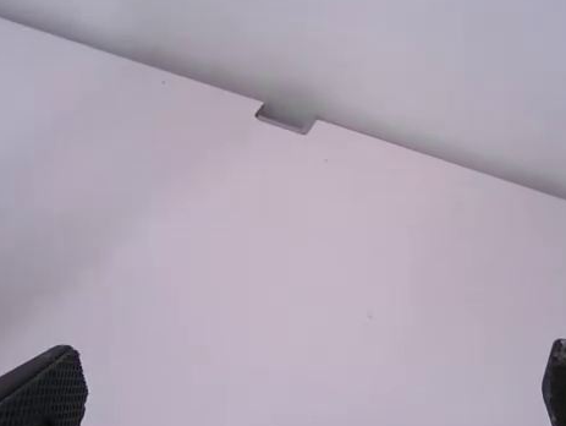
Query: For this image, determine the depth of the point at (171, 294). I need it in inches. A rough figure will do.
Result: 15in from the camera.
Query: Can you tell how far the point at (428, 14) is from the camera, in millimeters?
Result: 418mm or so.
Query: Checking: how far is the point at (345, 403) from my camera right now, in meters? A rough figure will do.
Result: Estimated at 0.34m.
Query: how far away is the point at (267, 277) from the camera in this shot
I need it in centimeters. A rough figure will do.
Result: About 40cm.
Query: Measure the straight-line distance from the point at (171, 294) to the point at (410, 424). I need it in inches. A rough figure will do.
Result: Estimated: 8in.
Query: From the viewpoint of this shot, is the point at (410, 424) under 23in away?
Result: Yep
